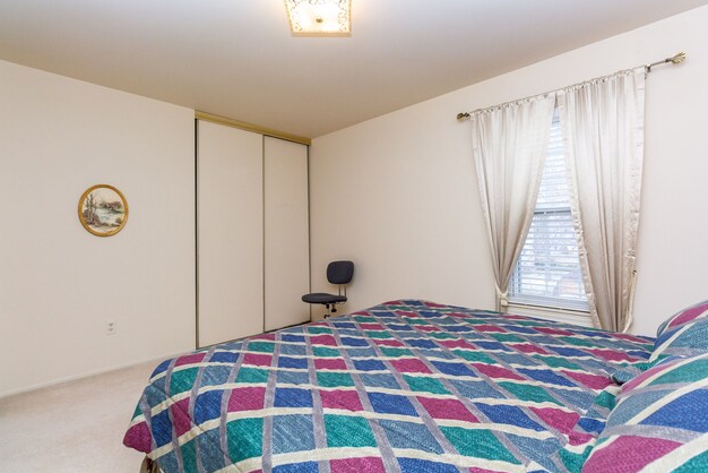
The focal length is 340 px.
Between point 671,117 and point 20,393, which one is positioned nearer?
point 671,117

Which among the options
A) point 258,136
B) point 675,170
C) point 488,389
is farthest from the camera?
point 258,136

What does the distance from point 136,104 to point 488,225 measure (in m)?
3.73

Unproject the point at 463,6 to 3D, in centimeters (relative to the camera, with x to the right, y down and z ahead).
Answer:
(71, -150, 221)

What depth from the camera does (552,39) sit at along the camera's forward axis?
259 centimetres

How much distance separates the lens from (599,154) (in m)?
2.55

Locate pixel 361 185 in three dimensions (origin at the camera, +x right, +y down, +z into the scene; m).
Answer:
(0.09, -0.67, 4.42)

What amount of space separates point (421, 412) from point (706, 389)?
0.70 meters

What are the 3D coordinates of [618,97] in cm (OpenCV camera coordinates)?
(194, -102, 250)

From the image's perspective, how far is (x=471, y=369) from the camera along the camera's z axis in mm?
1457

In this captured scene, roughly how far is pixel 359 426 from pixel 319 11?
2208mm

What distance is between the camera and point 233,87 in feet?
11.0

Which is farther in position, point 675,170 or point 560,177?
point 560,177

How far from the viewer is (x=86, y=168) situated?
3.21 meters

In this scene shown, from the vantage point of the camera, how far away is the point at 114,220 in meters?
3.38

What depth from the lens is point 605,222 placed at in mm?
2535

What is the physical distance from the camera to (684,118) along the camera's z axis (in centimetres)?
230

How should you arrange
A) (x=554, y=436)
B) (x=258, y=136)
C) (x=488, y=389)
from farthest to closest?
(x=258, y=136), (x=488, y=389), (x=554, y=436)

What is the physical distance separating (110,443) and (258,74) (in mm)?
2992

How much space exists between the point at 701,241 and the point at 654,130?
2.68 feet

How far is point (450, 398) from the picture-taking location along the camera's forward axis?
3.92 feet

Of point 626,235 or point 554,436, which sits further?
point 626,235

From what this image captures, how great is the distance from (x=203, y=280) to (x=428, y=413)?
353cm
